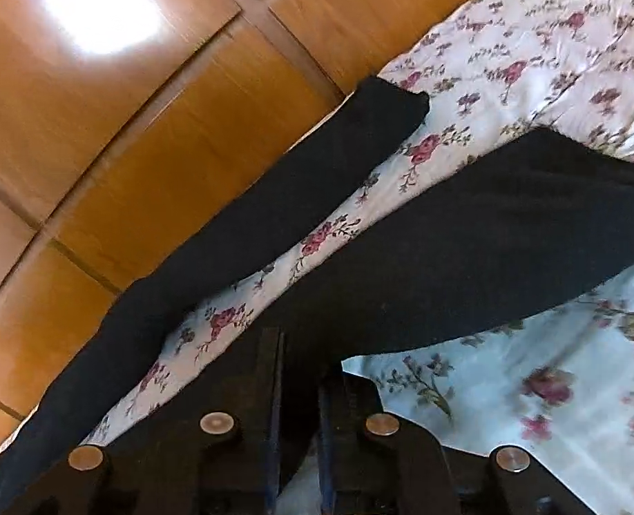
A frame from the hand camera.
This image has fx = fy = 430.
<question>Need depth of the spot at x=302, y=38 from the camera.</question>
<answer>~43.5 centimetres</answer>
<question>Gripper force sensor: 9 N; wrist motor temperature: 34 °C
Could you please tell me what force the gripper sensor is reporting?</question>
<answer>The gripper force sensor is reporting 9 N.</answer>
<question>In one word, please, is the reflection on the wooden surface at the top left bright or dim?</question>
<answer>Bright</answer>
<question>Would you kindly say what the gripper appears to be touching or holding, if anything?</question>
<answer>Apparently the black fabric</answer>
<question>What's the 3D distance the spot at x=475, y=355 to the spot at x=492, y=249?</question>
<answer>~4.3 centimetres</answer>
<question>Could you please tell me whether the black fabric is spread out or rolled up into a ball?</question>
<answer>The black fabric is spread out over the floral cloth.</answer>
